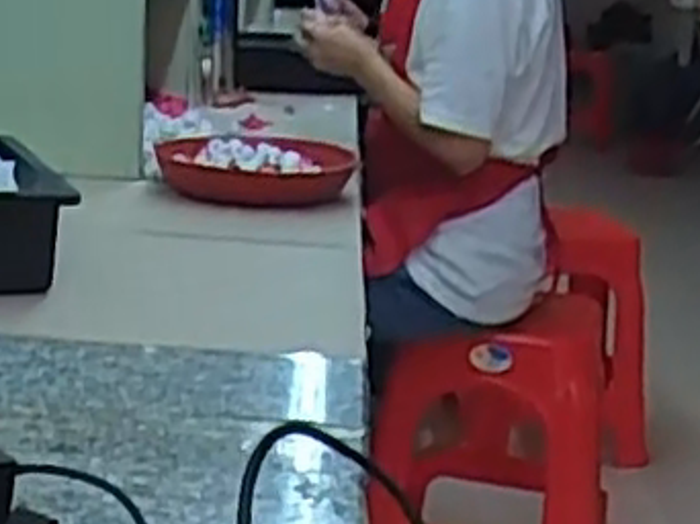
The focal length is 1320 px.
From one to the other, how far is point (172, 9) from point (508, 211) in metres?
0.61

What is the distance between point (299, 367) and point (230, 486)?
0.26 metres

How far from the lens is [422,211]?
198.1cm

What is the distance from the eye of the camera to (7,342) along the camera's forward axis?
1011mm

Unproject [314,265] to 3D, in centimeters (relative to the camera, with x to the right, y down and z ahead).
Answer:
(-3.7, 0.3, 138.3)

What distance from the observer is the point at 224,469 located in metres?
0.79

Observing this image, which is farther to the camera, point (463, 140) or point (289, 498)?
point (463, 140)

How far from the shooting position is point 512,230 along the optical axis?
206.1 cm

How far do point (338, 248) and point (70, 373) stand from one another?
0.51 m

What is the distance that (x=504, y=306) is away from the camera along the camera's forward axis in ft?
6.78

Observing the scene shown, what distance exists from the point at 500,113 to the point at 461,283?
0.27 m

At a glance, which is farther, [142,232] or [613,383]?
[613,383]

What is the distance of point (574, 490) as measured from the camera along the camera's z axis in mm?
2135

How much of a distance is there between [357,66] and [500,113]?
263 millimetres

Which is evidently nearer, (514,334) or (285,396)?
(285,396)

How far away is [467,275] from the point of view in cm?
203.6

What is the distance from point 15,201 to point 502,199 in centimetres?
106.1

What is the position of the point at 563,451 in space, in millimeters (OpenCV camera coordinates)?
(337, 300, 2110)

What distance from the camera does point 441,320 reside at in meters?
2.09

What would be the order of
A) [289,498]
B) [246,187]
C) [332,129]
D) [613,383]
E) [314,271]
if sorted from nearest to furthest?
[289,498], [314,271], [246,187], [332,129], [613,383]

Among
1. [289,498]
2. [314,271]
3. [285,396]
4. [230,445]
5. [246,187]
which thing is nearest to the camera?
[289,498]

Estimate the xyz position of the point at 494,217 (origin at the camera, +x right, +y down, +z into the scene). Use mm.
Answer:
(216, -65, 2034)

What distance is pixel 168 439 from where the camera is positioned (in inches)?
33.18
